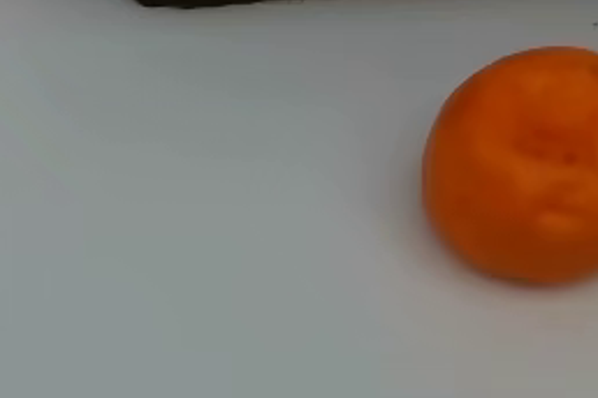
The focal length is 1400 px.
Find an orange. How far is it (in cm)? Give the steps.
Pixel: (550, 158)
Endpoints: (549, 49), (549, 283)
Apparent size = 283 − 49 = 234 px
Real size ≈ 7.3 cm
Depth = focal length × real size ÷ apparent size = 1400 × 7.3 ÷ 234 = 43.7 cm
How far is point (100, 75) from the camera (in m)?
0.50
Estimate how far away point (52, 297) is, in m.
0.45
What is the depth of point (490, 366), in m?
0.43
